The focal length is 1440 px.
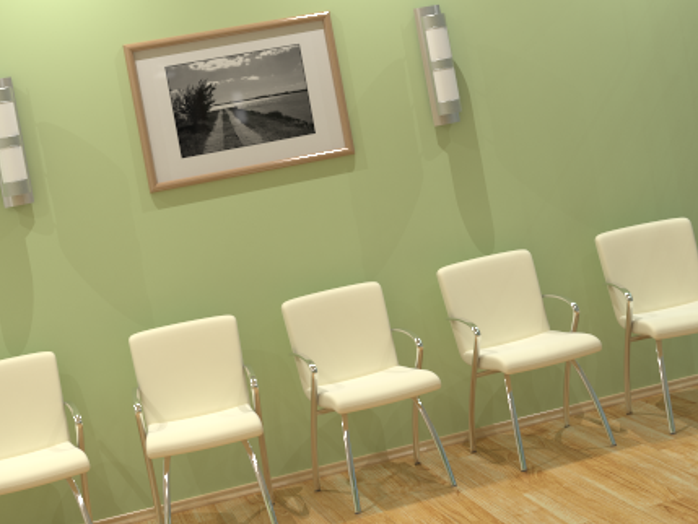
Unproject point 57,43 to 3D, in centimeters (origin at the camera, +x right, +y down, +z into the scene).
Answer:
(-134, -100, 656)

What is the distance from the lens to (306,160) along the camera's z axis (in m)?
6.85

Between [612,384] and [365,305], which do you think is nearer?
[365,305]

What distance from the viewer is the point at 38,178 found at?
658 cm

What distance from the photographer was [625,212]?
7.28m

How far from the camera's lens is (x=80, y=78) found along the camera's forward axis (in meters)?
6.59

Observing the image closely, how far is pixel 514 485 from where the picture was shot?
6.28 meters

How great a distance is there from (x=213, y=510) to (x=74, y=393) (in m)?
0.84

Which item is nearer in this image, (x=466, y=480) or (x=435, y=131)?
(x=466, y=480)

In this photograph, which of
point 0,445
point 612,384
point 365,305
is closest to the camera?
point 0,445

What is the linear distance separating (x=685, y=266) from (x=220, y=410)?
2370mm

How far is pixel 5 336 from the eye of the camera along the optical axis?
6.60 m

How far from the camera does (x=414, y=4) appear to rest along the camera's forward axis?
694 centimetres

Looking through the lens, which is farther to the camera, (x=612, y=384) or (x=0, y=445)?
(x=612, y=384)

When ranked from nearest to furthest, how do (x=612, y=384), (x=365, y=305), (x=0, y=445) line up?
(x=0, y=445), (x=365, y=305), (x=612, y=384)

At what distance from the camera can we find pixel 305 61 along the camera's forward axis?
6832mm

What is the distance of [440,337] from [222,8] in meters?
1.91

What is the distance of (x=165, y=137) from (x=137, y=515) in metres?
1.75

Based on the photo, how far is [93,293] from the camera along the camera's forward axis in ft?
21.9

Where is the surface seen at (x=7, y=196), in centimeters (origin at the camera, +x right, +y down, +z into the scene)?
(-152, -30, 643)

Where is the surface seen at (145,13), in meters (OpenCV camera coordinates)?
(-0.95, -1.15, 6.64)

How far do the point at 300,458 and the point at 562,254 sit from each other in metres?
1.63

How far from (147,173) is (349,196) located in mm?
974
